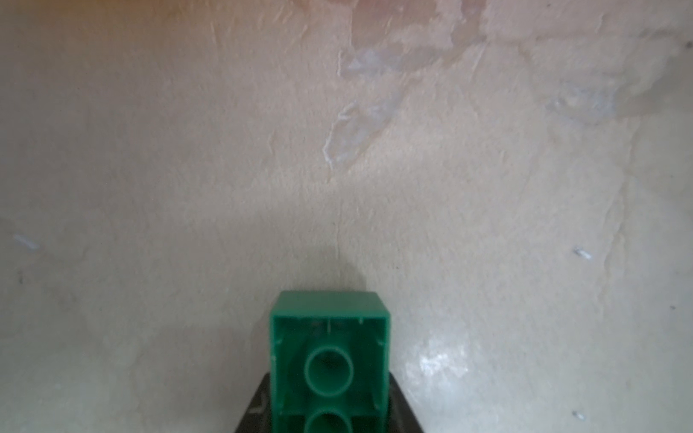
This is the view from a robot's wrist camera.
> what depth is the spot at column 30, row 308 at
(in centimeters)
9.0 cm
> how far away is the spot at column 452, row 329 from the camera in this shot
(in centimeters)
10.1 cm
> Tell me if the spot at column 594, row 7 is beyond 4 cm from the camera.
yes
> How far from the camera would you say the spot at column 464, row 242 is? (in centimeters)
10.0 cm
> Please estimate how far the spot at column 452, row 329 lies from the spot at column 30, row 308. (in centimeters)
14.5 cm
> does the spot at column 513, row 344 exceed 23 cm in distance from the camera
no
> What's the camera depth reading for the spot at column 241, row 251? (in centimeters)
9.5 cm
